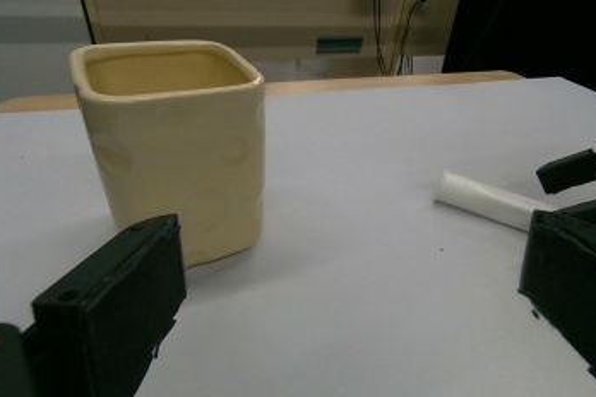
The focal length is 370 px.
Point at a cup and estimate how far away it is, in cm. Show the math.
Position in the image: (170, 94)
Edge pixels: (95, 157), (263, 149)
Apparent size = √((263 - 95)² + (157 - 149)²) = 168 px
Real size ≈ 7.8 cm
Depth = focal length · real size / apparent size = 370 · 7.8 / 168 = 17.2 cm
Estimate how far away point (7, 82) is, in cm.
114.5
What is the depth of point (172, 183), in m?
0.179
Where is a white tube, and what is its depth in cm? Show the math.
Position in the image: (494, 202)
Edge pixels: (489, 217), (499, 188)
Apparent size = √((499 - 489)² + (217 - 188)²) = 31 px
Real size ≈ 2.4 cm
Depth = focal length · real size / apparent size = 370 · 2.4 / 31 = 28.6 cm
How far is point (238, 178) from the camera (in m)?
0.198
